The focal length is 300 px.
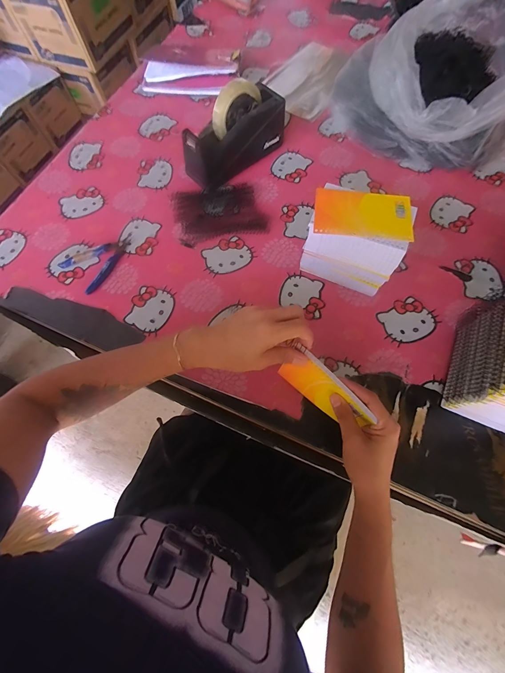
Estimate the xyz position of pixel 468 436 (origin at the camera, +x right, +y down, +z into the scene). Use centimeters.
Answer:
(30.1, 13.9, 41.7)

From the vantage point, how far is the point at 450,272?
512 mm

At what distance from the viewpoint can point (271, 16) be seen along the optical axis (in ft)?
2.751

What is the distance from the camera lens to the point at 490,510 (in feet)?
1.259

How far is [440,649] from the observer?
1.049 meters

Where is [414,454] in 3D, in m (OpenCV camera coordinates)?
(0.221, 0.162, 0.411)

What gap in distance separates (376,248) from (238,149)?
1.127ft

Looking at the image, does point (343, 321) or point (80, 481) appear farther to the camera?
point (80, 481)

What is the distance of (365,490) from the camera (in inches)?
13.29

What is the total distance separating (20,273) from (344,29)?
39.94 inches

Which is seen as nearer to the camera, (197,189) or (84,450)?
(197,189)

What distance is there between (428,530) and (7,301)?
1479mm

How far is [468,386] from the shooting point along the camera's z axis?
0.379 metres

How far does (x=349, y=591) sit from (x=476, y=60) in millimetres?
869

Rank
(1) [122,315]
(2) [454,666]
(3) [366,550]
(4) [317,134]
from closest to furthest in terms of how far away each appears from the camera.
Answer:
(3) [366,550], (1) [122,315], (4) [317,134], (2) [454,666]

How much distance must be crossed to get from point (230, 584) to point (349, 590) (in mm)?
175

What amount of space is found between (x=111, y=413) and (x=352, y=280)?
48.03 inches

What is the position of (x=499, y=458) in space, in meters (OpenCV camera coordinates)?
(0.338, 0.166, 0.410)

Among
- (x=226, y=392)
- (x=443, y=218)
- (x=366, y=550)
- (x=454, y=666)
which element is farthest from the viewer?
(x=454, y=666)

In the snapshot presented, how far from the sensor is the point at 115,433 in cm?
129.8

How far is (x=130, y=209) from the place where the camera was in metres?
0.582

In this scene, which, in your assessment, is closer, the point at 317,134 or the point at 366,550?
the point at 366,550

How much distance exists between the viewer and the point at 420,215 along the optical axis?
0.558 metres
